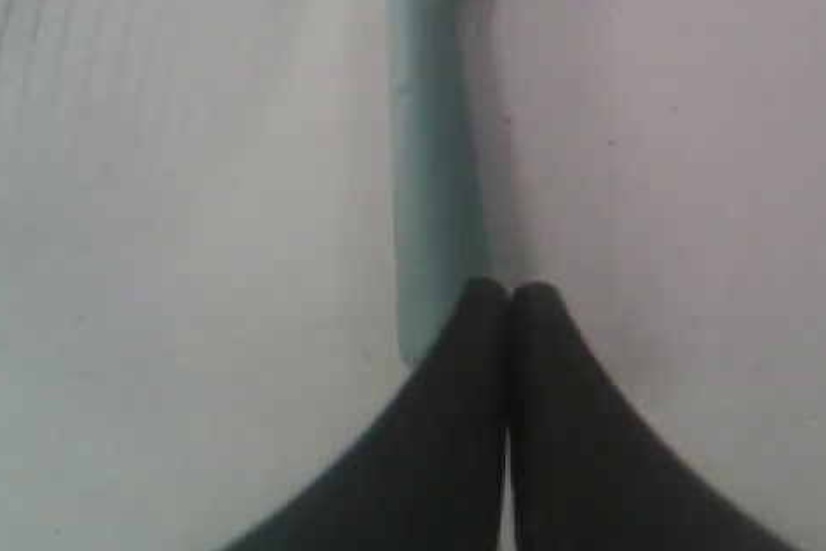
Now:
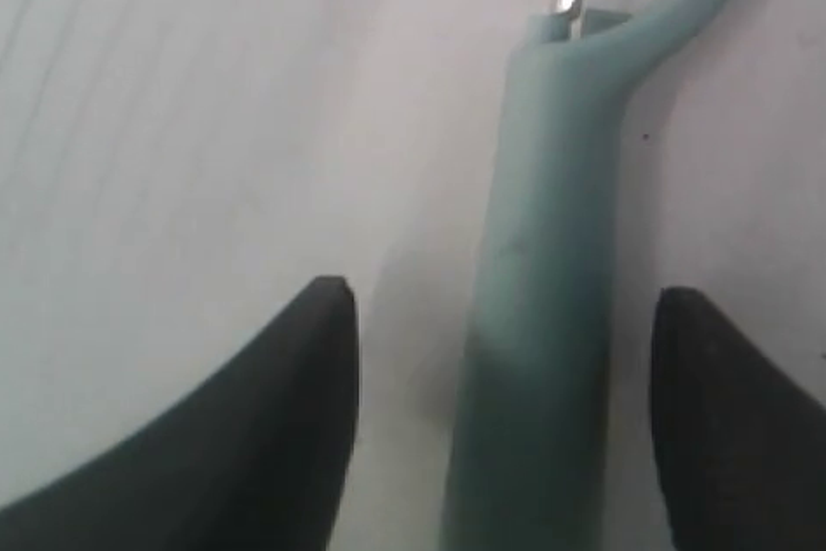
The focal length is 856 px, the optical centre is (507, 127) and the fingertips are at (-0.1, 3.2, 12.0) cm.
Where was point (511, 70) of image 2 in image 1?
out of view
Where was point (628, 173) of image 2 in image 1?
[472, 51]
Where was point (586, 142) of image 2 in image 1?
[437, 27]
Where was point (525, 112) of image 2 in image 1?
[400, 16]
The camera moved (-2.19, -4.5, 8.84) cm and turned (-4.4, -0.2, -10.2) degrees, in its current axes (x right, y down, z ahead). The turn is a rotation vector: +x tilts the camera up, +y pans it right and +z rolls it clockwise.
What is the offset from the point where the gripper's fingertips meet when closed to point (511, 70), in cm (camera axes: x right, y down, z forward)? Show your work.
Same point in image 1: out of view, so can't triangulate
Depth by eye ≈ 12.3 cm
Right of the camera = (x - centre x) * depth / focal length = (511 - 507) * 12.3 / 856 = 0.1 cm
Down from the camera = (y - centre y) * depth / focal length = (70 - 127) * 12.3 / 856 = -0.8 cm
From the fingertips = (right, down, depth) - fingertips = (0.1, -0.8, 12.3) - (-0.1, 3.2, 12.0) = (0.2, -4.0, 0.3) cm
Is that point where the fingertips would close? no
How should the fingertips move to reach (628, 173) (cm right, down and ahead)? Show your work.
Same point in image 1: (472, 51)
Lens distortion: small
Corrected for the turn = (472, 51) rotated by (4.4, 0.2, 10.2) degrees = (495, -20)
Disparity in y = -20 - 173 = -193 px
Pixels from centre = -20 - 127 = -147 px
Depth = (focal length * move down - pixels from centre * move ahead) / disparity = (856 * (-4.5) - (-147) * 8.84) / (-193) = (-3852 - (-1299.48)) / (-193) = -2552.52 / (-193) = 13.2 cm
Right of the camera = (x - centre x) * depth / focal length = (628 - 507) * 13.2 / 856 = 1.9 cm
Down from the camera = (y - centre y) * depth / focal length = (173 - 127) * 13.2 / 856 = 0.7 cm
From the fingertips = (right, down, depth) - fingertips = (1.9, 0.7, 13.2) - (-0.1, 3.2, 12.0) = (2.0, -2.5, 1.2) cm
Is that point where the fingertips would close? no
